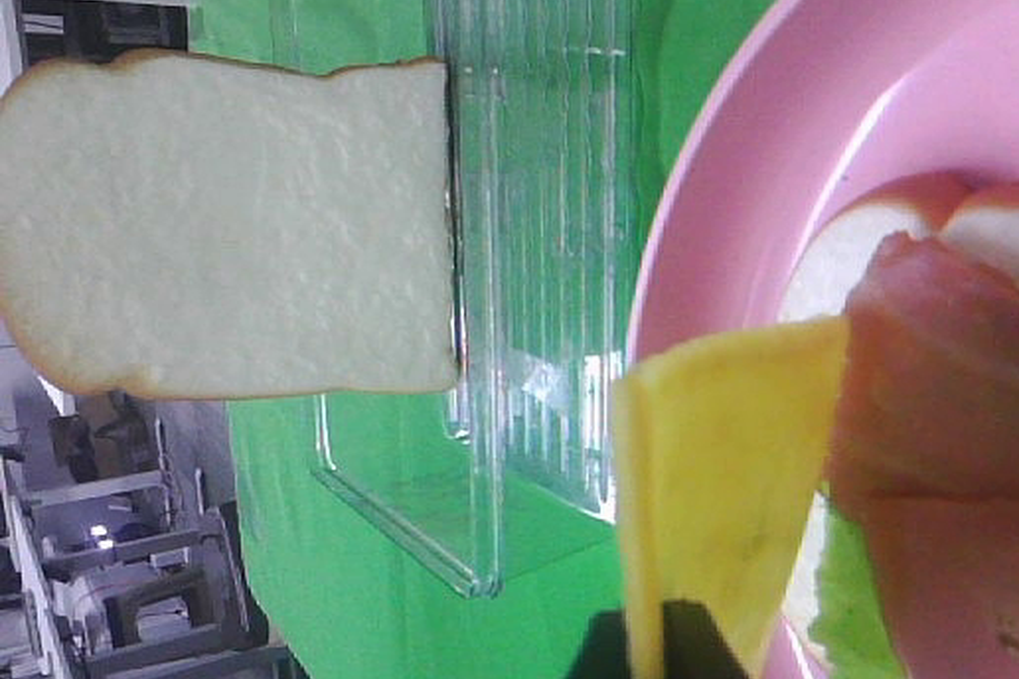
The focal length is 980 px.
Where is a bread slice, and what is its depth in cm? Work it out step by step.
Location: (226, 229)
Edges: (229, 64), (229, 397)
Size in pixels = 397 - 64 = 333 px
Physical size ~ 9.8 cm
Distance = focal length * physical size / size in pixels = 980 * 9.8 / 333 = 28.8 cm
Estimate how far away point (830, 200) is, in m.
0.185
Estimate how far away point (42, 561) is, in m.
3.293
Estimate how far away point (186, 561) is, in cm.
356.9
